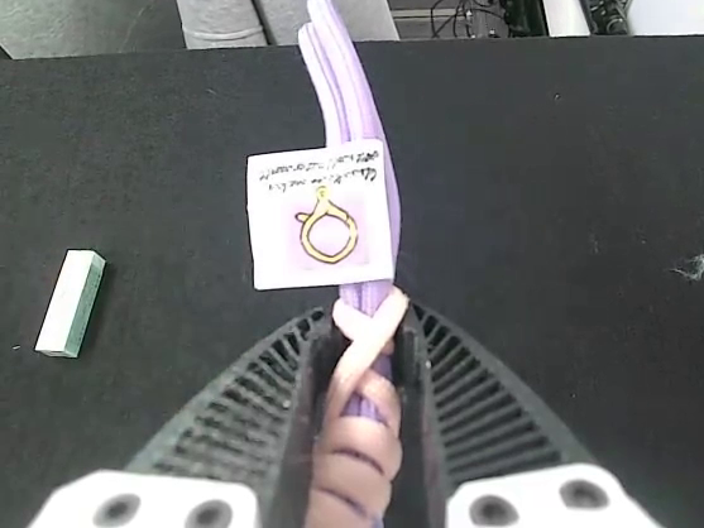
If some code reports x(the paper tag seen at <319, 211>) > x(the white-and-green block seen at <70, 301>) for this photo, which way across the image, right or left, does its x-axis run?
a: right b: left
a

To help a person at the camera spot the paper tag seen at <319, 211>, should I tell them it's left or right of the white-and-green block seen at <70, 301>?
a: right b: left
a

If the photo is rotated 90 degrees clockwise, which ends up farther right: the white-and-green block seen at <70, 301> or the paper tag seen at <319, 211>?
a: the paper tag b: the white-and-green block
a

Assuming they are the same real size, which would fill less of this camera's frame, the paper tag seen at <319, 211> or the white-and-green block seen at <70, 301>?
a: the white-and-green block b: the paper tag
a

